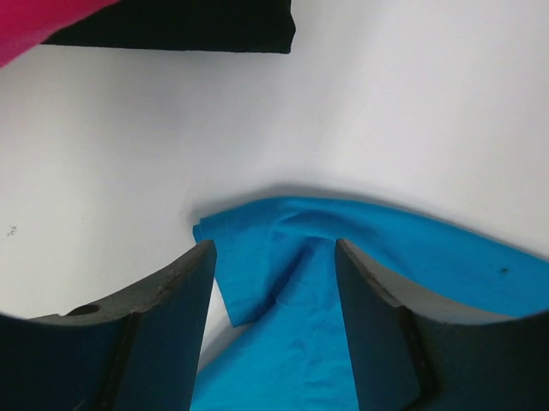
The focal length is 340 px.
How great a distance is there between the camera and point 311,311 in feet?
0.805

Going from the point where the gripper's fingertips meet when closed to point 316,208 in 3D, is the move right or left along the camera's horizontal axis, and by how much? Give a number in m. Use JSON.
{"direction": "right", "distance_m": 0.026}

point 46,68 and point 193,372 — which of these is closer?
point 193,372

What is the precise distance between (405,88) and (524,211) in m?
0.138

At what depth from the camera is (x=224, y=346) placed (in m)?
0.251

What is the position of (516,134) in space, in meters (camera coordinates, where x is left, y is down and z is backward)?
(-0.158, -0.049, -0.219)

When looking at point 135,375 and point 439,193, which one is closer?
point 135,375

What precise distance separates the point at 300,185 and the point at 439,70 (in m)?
0.105

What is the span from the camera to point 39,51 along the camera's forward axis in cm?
16.3

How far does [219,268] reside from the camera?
0.219 m

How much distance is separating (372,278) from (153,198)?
14.8cm

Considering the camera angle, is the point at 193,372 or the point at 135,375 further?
the point at 193,372

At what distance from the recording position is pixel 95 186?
0.193 metres

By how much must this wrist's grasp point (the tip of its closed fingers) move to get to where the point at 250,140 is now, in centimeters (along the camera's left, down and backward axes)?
(1.4, -5.7, -4.6)

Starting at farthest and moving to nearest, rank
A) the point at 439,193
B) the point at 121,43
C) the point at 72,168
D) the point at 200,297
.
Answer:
the point at 439,193 > the point at 72,168 > the point at 121,43 > the point at 200,297

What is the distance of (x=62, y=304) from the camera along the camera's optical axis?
0.721 ft

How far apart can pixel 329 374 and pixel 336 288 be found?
8.7 centimetres

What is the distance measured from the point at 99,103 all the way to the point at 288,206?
0.119 m

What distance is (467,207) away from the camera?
23.6cm

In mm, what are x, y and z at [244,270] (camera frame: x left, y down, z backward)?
(22, 41, -224)

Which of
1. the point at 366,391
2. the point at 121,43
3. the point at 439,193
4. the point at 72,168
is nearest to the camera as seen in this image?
the point at 366,391

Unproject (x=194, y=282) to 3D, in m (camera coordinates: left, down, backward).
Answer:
(0.028, 0.025, -0.113)

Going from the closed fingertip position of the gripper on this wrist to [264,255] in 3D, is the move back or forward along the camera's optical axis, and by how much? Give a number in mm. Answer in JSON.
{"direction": "forward", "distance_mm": 74}

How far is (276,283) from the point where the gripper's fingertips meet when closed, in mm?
88

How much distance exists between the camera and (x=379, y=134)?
0.672 ft

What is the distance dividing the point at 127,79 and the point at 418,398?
0.184 m

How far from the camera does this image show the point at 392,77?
0.631 feet
